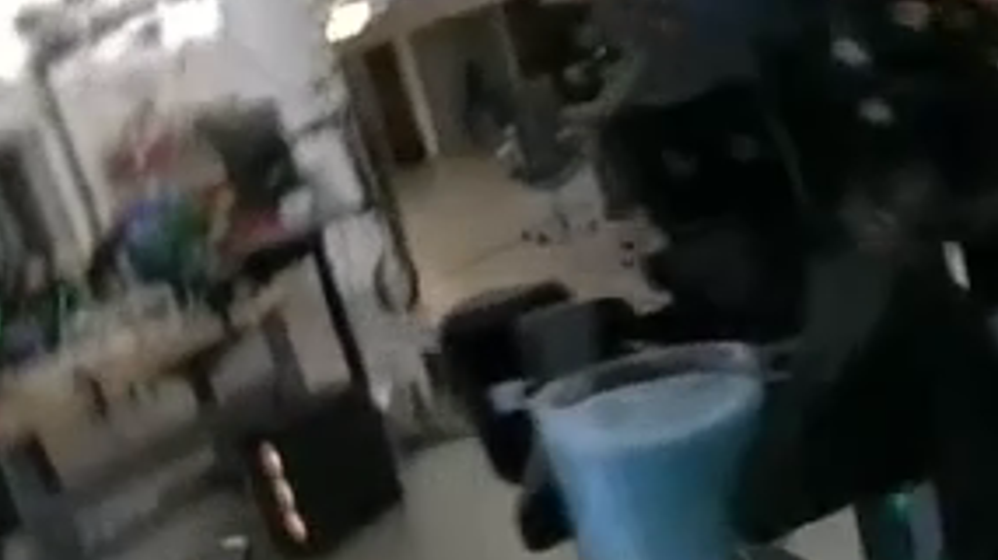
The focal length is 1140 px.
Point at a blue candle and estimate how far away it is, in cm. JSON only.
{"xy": [646, 425], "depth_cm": 24.3}
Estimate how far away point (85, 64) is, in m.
4.05
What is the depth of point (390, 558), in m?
3.72
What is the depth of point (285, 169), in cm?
411.0
